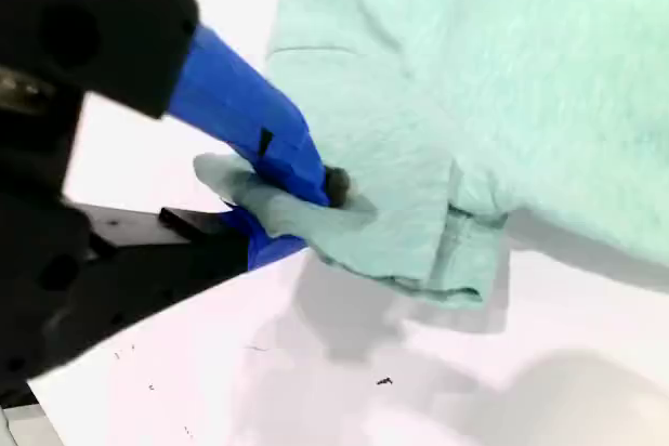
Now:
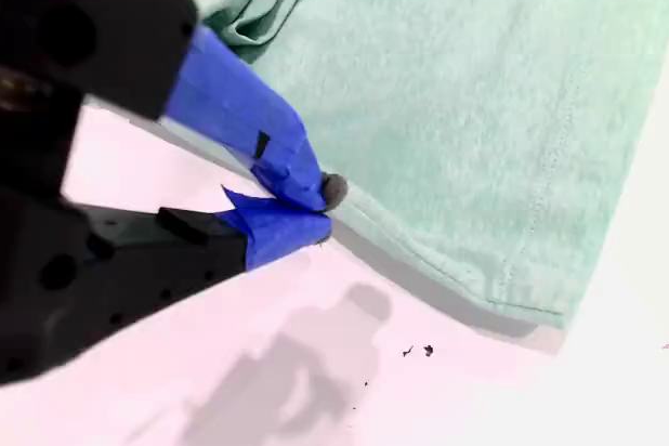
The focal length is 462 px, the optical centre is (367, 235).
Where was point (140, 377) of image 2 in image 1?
out of view
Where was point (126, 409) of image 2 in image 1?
out of view
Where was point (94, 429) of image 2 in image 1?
out of view
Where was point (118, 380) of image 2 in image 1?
out of view
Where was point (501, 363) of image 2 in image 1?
out of view
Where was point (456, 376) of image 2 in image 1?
out of view
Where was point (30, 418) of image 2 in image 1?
out of view
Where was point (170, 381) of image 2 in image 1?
out of view
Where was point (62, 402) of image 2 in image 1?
out of view
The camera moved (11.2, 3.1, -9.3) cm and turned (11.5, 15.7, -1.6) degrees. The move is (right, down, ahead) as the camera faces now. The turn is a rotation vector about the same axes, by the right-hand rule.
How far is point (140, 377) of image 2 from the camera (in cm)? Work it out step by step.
In image 1: out of view, so can't triangulate
Depth by eye ≈ 17.6 cm
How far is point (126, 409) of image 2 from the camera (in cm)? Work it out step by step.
In image 1: out of view, so can't triangulate
Depth by eye ≈ 17.3 cm
